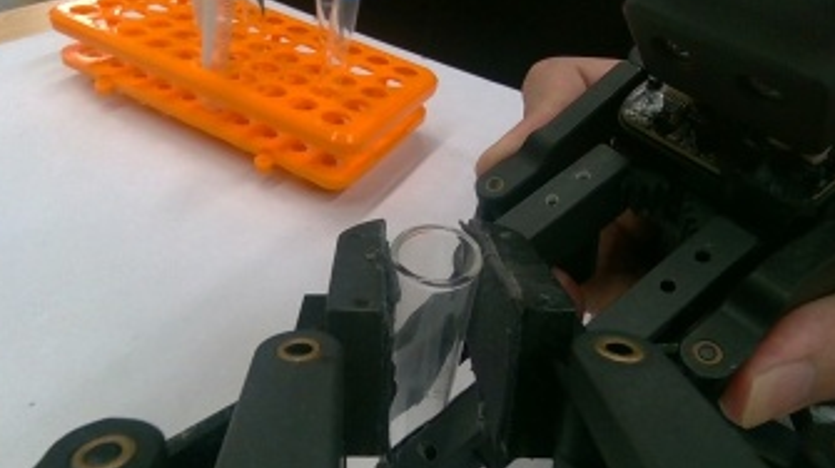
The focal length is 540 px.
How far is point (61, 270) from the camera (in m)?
0.260
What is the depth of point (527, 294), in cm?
8.0
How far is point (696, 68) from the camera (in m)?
0.122
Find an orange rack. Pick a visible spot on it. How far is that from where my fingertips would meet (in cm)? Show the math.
Where the fingertips would meet: pixel (419, 268), depth ~ 11.2 cm
Orange rack: pixel (317, 118), depth ~ 30.4 cm
Ahead = object depth - fingertip depth = 30.4 - 11.2 = 19.2 cm
Right of the fingertips ~ -4.0 cm
Down from the fingertips ~ -8.1 cm
Distance = sqrt(ahead**2 + right**2 + down**2) = sqrt(19.2**2 + (-4.0)**2 + (-8.1)**2) = 21.2 cm
